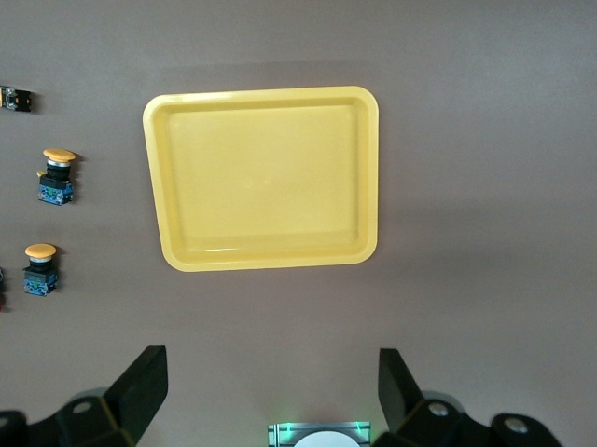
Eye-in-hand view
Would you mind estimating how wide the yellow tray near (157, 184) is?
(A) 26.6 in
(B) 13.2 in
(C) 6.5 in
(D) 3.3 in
B
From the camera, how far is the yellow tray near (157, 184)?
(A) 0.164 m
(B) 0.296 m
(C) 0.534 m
C
